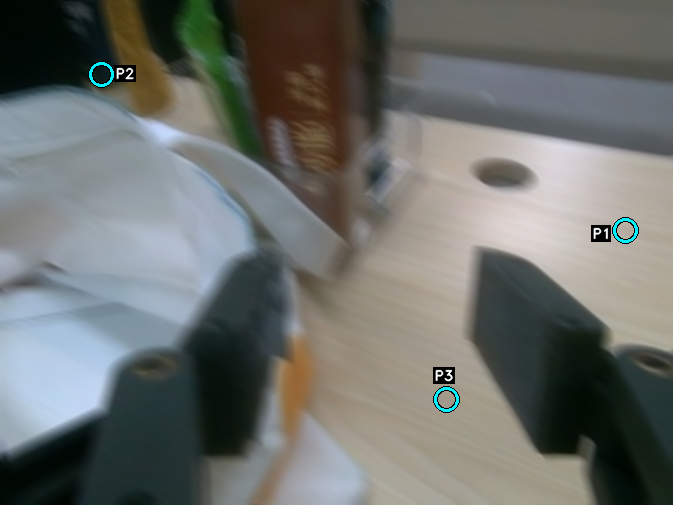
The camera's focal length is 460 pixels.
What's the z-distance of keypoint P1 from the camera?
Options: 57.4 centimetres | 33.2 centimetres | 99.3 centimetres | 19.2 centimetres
33.2 centimetres
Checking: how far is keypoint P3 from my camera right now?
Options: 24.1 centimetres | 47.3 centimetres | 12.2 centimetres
24.1 centimetres
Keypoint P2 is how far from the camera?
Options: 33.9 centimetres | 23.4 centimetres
33.9 centimetres
